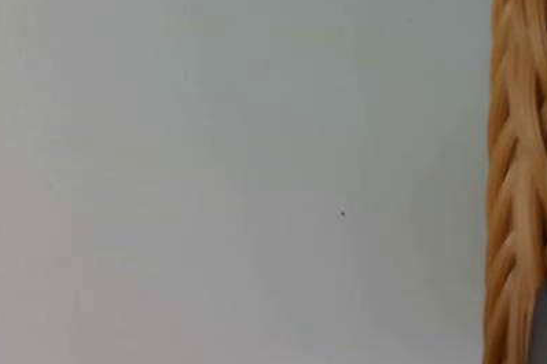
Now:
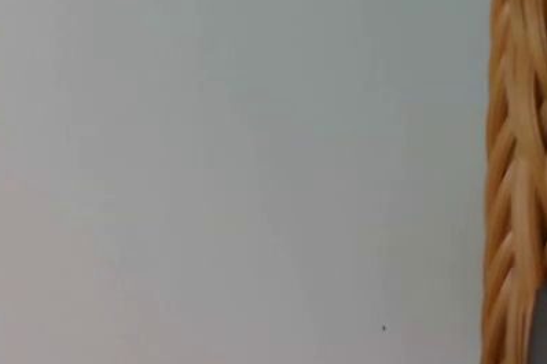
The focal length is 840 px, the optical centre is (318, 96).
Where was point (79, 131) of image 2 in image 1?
[5, 2]
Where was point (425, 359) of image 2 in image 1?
[384, 236]
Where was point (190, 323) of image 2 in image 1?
[137, 204]
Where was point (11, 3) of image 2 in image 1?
out of view
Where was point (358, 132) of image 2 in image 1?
[311, 5]
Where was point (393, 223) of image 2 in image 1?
[350, 100]
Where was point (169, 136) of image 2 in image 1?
[107, 9]
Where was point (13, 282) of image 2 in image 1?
out of view
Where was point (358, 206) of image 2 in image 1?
[313, 83]
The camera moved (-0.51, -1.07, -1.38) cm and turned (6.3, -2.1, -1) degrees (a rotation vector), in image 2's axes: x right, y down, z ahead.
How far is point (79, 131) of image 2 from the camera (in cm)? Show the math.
In image 1: (5, 2)
Lens distortion: small
Corrected for the turn = (5, 2) rotated by (-6.3, 2.1, 1) degrees = (42, 90)
Shift in y = 90 - 131 = -41 px
Pixels from centre = 90 - 96 = -6 px
Depth = (focal length · move down - pixels from centre · move ahead) / shift = (840 · (-1.07) - (-6) · (-1.38)) / (-41) = (-898.8 - 8.28) / (-41) = -907.08 / (-41) = 22.1 cm
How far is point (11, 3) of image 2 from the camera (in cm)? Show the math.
In image 1: out of view, so can't triangulate
Depth ≈ 22.5 cm
